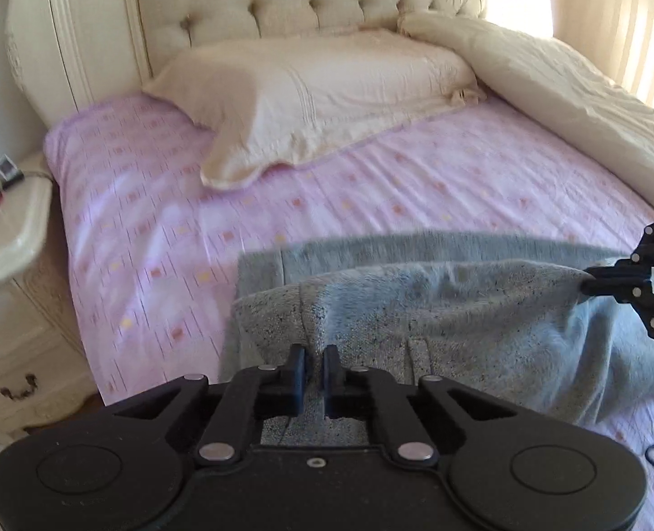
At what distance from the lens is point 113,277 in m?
0.294

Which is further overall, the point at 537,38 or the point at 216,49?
the point at 537,38

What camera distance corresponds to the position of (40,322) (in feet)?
1.369

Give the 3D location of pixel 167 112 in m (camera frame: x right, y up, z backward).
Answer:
(-0.315, 0.307, -0.567)

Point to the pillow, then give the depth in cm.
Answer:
(315, 101), 44.0 cm

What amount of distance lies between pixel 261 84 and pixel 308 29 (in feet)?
1.519

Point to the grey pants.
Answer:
[450, 323]

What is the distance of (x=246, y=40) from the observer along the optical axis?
1.722 ft

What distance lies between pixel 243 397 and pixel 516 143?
629mm

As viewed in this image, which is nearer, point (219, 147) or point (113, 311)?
point (113, 311)

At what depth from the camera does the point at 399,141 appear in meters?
0.487

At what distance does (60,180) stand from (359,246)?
532mm

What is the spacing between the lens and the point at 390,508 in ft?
0.149

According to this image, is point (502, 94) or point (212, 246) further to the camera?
point (502, 94)

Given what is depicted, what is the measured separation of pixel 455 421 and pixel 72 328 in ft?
2.090

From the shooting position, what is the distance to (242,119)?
1.324 feet

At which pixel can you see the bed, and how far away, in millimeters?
(360, 205), 370 millimeters

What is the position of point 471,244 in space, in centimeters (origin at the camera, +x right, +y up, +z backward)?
(13.1, 1.9, -28.7)

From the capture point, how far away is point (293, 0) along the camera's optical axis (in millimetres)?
623

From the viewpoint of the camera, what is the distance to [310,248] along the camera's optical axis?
27.1 centimetres
